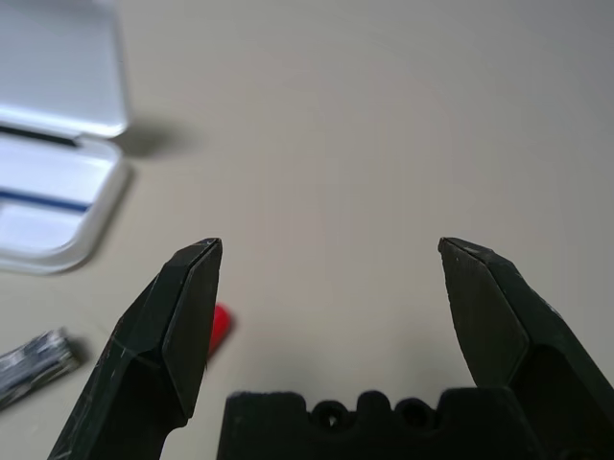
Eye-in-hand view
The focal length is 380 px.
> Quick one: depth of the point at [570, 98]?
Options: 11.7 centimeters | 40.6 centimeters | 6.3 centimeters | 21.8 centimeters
40.6 centimeters
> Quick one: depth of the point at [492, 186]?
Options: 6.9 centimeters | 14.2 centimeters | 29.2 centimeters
29.2 centimeters
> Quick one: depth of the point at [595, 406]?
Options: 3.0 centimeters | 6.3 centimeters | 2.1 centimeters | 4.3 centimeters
6.3 centimeters
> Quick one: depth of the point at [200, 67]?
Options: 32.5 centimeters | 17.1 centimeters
32.5 centimeters
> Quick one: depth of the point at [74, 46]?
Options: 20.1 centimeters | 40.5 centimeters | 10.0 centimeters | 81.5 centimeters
20.1 centimeters
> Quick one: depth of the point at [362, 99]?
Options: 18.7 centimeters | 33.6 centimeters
33.6 centimeters
